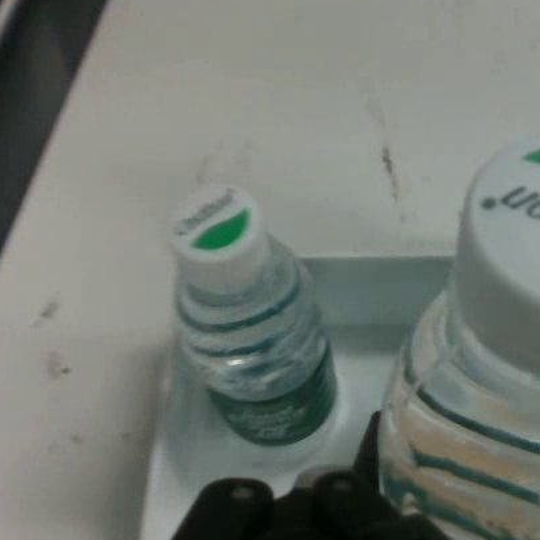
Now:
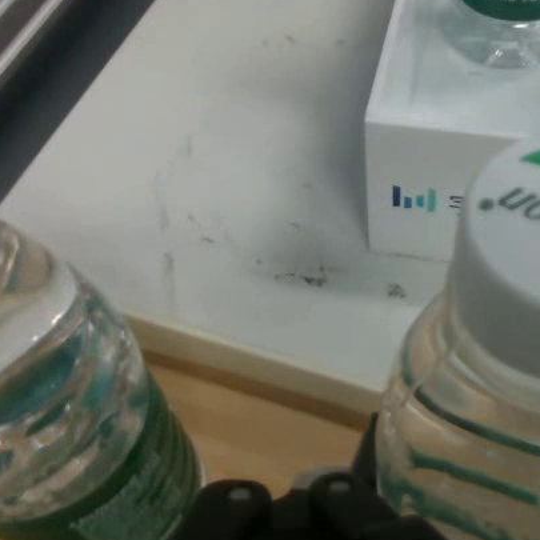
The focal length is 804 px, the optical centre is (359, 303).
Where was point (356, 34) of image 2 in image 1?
[140, 425]
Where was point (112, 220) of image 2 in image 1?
out of view
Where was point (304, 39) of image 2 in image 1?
[89, 439]
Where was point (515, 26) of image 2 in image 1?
[282, 449]
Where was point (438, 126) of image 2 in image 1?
out of view
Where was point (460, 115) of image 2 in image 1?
hidden
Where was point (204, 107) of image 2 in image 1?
out of view
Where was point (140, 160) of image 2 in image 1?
out of view
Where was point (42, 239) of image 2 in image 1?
out of view
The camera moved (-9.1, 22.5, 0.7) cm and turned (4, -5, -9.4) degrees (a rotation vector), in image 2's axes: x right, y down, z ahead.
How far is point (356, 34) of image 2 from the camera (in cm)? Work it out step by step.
In image 1: (140, 425)
Lens distortion: small
Without the rotation = (140, 425) rotated by (-4, 5, 9.4) degrees = (190, 448)
Disparity in y = 448 - 34 = 414 px
Pixels from centre = 448 - 303 = 145 px
Depth = (focal length · move down - pixels from centre · move ahead) / disparity = (804 · 22.5 - 145 · 0.7) / 414 = (18090 - 101.5) / 414 = 17988.5 / 414 = 43.5 cm
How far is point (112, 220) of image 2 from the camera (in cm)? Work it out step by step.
In image 1: out of view, so can't triangulate
Depth by eye ≈ 37.5 cm
